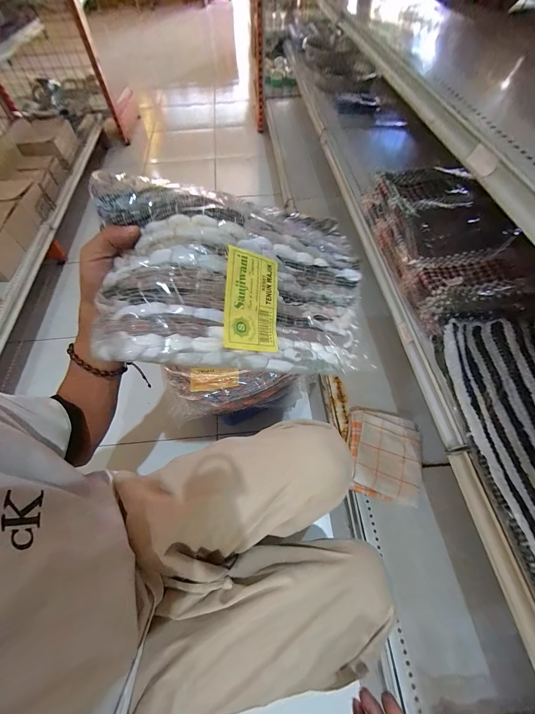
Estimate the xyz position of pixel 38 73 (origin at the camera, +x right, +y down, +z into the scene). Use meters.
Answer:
(-1.457, -1.800, 1.711)

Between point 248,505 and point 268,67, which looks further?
point 268,67

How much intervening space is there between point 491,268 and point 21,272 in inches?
53.73

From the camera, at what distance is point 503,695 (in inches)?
15.61

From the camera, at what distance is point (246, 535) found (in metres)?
0.343

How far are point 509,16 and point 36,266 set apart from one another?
1604mm

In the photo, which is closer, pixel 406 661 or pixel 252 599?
pixel 252 599

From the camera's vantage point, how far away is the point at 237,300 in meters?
0.267

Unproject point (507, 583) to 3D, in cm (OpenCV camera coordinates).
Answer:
(29.0, 27.4, 32.9)

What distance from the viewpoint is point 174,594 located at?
35.2 cm

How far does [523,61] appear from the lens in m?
0.770

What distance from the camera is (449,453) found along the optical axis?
40.2 centimetres

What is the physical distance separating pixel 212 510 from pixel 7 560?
0.185 m

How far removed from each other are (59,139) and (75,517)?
1.934m

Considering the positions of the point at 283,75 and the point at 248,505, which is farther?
the point at 283,75

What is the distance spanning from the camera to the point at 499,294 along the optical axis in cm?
42.6

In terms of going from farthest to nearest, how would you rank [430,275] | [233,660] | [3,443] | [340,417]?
[340,417]
[430,275]
[233,660]
[3,443]

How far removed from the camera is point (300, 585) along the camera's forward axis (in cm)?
34.2

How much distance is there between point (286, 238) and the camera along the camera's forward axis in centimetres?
31.0

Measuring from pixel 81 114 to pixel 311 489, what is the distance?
6.903ft

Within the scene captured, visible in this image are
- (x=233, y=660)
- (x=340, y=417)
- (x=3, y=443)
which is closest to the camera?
(x=3, y=443)

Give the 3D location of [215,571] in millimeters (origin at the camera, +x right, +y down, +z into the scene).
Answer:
(-69, 284, 347)

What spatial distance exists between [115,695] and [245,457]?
25.5cm
